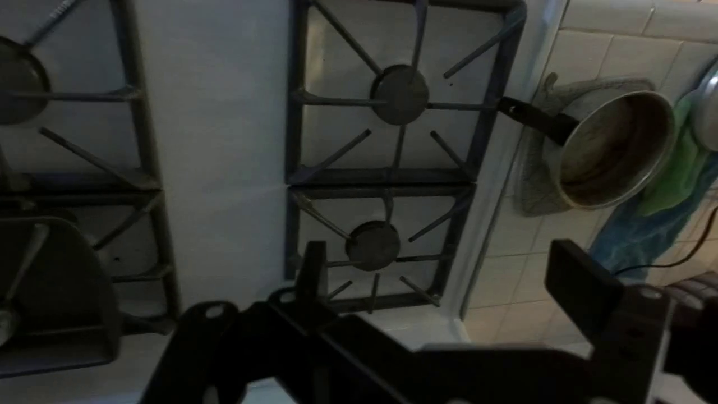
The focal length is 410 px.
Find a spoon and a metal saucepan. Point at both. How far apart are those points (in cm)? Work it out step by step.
Spoon: at (41, 229), depth ≈ 42.3 cm
Metal saucepan: at (607, 150), depth ≈ 58.1 cm
Difference across the image ≈ 68.3 cm
Depth difference = 58.1 − 42.3 = 15.8 cm
Total distance = √(difference across the image² + depth difference²) = √(68.3² + 15.8²) = 70.1 cm
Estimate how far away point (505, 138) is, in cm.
55.3
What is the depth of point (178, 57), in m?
0.412
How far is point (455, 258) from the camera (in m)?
0.650
